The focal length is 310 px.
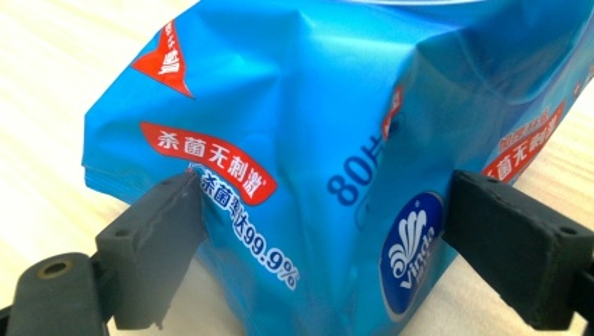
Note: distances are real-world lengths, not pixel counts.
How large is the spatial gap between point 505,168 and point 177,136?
10.5 centimetres

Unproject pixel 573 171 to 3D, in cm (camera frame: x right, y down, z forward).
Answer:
(12.7, 0.2, 13.8)

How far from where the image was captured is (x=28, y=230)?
0.400ft

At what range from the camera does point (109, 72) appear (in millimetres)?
170

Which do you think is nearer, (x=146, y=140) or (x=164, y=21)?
(x=146, y=140)

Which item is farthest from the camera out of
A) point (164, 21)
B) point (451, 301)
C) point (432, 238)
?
point (164, 21)

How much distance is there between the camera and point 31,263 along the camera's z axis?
0.12 metres

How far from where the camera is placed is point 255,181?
0.245 ft

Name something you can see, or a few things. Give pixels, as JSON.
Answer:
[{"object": "pack", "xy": [308, 140]}]

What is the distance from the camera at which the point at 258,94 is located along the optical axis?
0.07 metres

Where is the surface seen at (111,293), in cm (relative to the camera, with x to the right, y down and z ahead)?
(-3.7, 2.5, 6.0)

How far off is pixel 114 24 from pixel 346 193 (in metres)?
0.21

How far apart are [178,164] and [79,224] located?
0.227 ft

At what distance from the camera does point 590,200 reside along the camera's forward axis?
0.13 meters

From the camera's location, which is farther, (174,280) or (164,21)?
(164,21)

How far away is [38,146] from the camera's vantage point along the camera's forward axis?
143 mm

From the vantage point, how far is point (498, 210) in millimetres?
70

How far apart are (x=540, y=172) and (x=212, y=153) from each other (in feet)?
0.47
